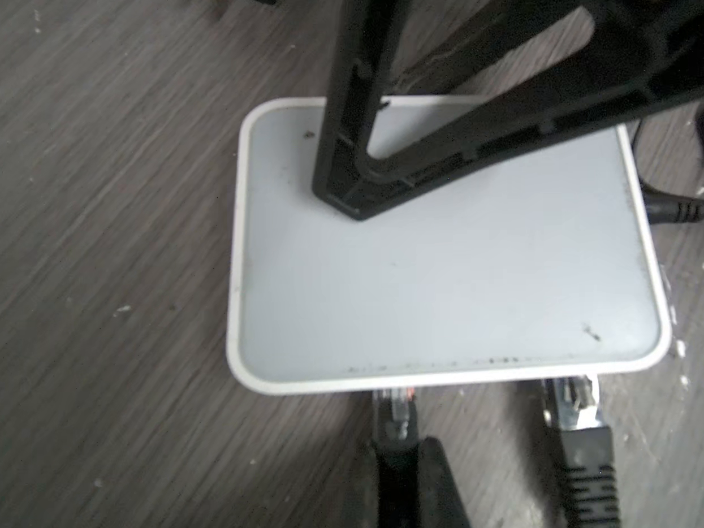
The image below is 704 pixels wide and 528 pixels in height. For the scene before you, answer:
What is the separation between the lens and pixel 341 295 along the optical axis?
93mm

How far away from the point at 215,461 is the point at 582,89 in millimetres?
114

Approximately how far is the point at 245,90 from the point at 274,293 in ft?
0.236

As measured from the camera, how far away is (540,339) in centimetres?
8.9

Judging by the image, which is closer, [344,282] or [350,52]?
[350,52]

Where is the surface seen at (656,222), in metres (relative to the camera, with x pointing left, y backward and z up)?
(-0.094, -0.106, 0.012)

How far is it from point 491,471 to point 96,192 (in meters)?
0.137

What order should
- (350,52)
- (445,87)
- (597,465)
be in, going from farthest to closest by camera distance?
(445,87), (597,465), (350,52)

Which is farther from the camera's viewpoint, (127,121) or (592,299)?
(127,121)

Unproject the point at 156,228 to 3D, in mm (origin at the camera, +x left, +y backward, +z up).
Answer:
(57, -120, 10)

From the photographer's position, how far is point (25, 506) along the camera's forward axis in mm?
106

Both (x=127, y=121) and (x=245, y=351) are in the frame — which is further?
(x=127, y=121)

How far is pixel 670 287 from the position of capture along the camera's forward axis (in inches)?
4.21

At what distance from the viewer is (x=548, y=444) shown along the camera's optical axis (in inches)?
3.93

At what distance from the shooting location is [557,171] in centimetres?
9.8

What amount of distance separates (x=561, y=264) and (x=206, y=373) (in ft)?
0.323

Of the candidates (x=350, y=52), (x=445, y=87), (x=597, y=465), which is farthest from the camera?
(x=445, y=87)

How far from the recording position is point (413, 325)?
9.1 cm

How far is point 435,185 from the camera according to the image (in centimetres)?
8.7

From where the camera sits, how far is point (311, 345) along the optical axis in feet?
0.296

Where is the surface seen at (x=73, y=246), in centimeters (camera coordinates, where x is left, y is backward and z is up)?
(8.0, -12.0, 0.5)

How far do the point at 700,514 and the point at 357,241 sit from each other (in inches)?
4.48
